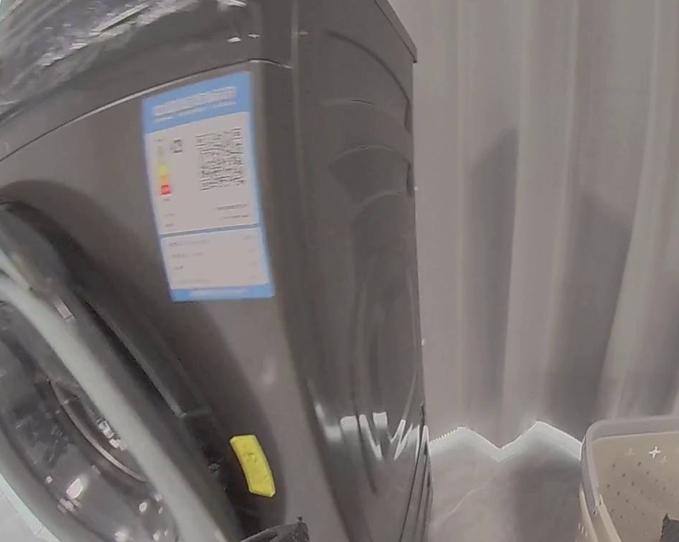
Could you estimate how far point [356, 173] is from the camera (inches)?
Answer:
about 11.6 in
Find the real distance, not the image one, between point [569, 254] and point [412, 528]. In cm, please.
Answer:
about 61.2 cm
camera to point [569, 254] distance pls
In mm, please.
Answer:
about 688 mm
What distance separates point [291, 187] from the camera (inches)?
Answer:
about 7.8 in
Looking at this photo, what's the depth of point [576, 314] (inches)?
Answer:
about 27.2 in
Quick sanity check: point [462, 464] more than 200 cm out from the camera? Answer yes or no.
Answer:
no
